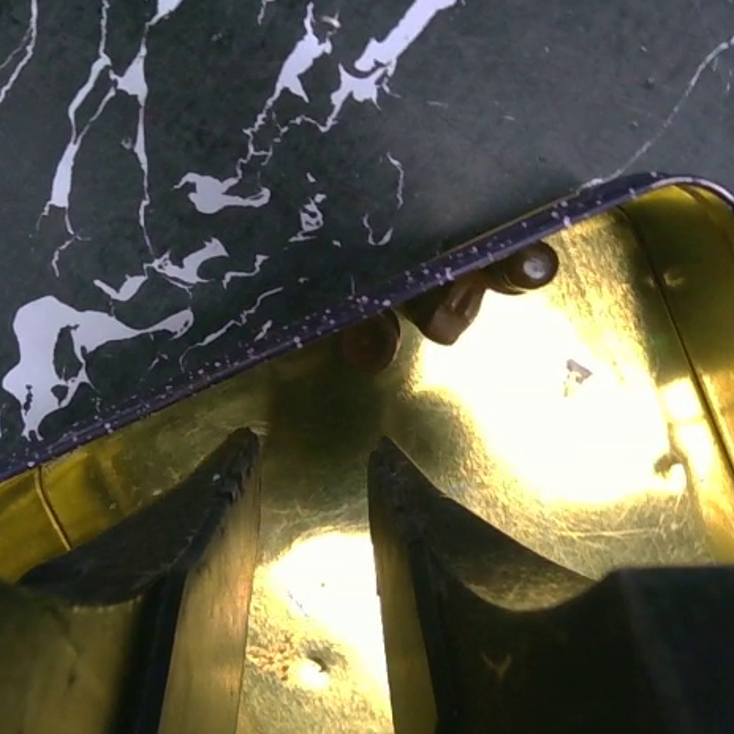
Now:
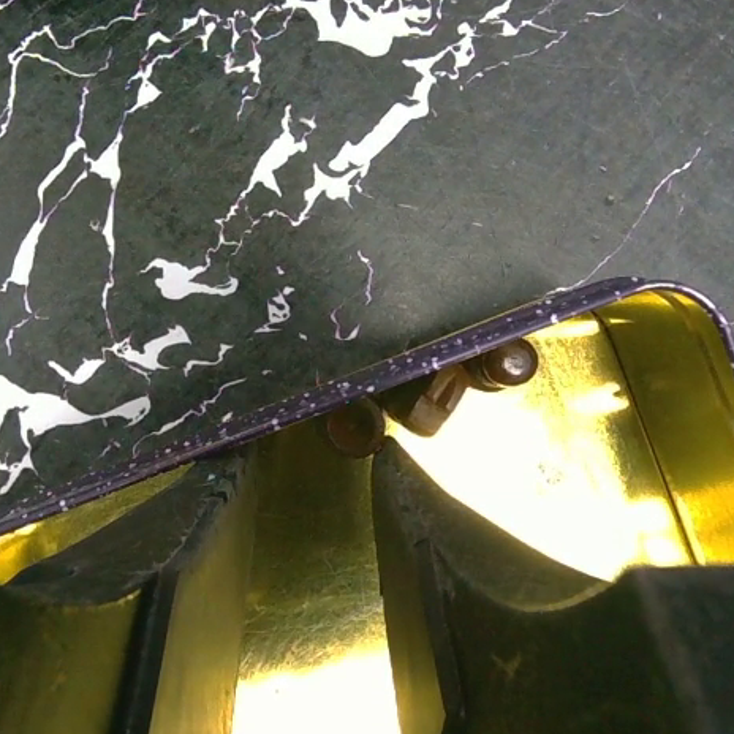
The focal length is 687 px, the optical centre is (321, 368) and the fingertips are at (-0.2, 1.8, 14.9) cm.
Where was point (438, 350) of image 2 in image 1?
[454, 260]
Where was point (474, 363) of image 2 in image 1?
[495, 268]
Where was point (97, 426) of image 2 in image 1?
[145, 340]
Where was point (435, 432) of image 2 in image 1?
[456, 340]
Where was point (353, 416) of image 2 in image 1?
[368, 333]
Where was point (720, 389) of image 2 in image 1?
out of view
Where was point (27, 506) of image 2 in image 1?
[77, 430]
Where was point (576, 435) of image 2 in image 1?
[603, 334]
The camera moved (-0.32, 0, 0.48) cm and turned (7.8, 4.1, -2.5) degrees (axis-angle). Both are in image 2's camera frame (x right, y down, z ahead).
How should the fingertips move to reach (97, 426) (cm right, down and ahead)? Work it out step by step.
Same point in image 1: (145, 340)
Lens distortion: small
Corrected for the turn = (145, 340) rotated by (-7.8, -4.1, 2.5) degrees = (90, 425)
Disparity in x = 90 - 97 = -7 px, too small to triangulate
Depth by eye ≈ 17.3 cm
Right of the camera = (x - centre x) · depth / focal length = (97 - 321) · 17.3 / 687 = -5.6 cm
Down from the camera = (y - centre y) · depth / focal length = (426 - 368) · 17.3 / 687 = 1.5 cm
Offset = (right, down, depth) - fingertips = (-5.6, 1.5, 17.3) - (-0.2, 1.8, 14.9) = (-5.4, -0.3, 2.4) cm
Would the fingertips close on that exact spot? no
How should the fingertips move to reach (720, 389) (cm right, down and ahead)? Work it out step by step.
Same point in image 1: out of view, so can't triangulate
Depth by eye ≈ 14.9 cm
Right of the camera ≈ 8.8 cm
Down from the camera ≈ 0.5 cm
Offset = (right, down, depth) - fingertips = (8.8, 0.5, 14.9) - (-0.2, 1.8, 14.9) = (9.0, -1.3, 0.0) cm
Would the fingertips close on that exact spot? no
